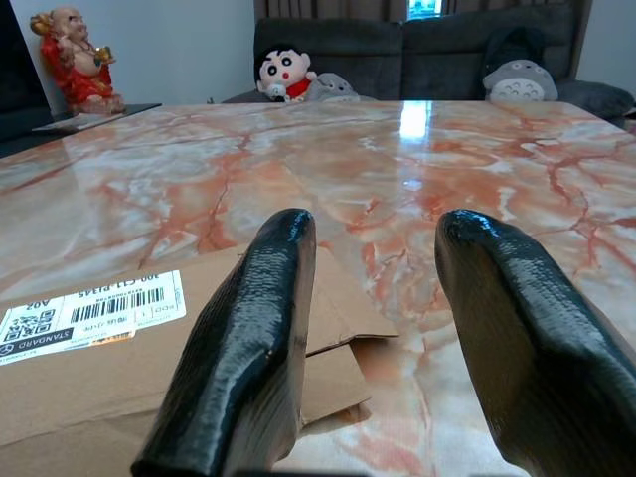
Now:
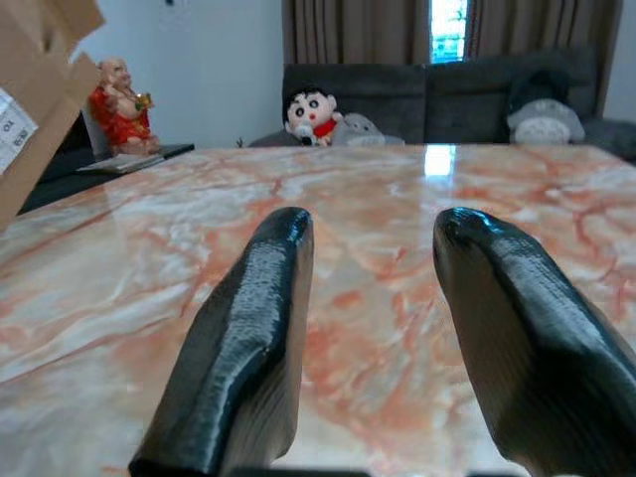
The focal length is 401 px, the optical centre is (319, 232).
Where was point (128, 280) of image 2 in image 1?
[82, 236]
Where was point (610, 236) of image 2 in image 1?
[583, 186]
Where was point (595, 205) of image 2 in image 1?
[569, 157]
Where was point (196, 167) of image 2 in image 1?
[160, 123]
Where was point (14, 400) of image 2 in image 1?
out of view
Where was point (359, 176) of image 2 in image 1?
[331, 131]
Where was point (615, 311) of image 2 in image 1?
[587, 257]
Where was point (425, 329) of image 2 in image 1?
[397, 278]
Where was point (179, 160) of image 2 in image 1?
[141, 116]
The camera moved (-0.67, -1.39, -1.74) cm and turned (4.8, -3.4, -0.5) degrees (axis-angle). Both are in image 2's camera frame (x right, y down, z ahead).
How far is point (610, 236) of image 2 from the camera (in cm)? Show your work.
Same point in image 1: (583, 186)
Lens distortion: small
Corrected for the turn = (583, 186) rotated by (-4.8, 3.4, 0.5) degrees = (617, 221)
Shift in y = 221 - 236 = -15 px
Pixels from centre = 221 - 232 = -11 px
Depth = (focal length * move down - pixels from centre * move ahead) / shift = (401 * (-1.39) - (-11) * (-1.74)) / (-15) = (-557.39 - 19.14) / (-15) = -576.53 / (-15) = 38.4 cm
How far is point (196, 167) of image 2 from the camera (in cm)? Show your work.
Same point in image 1: (160, 123)
Lens distortion: small
Corrected for the turn = (160, 123) rotated by (-4.8, 3.4, 0.5) degrees = (190, 159)
Shift in y = 159 - 167 = -8 px, too small to triangulate
Depth by eye ~ 78.2 cm
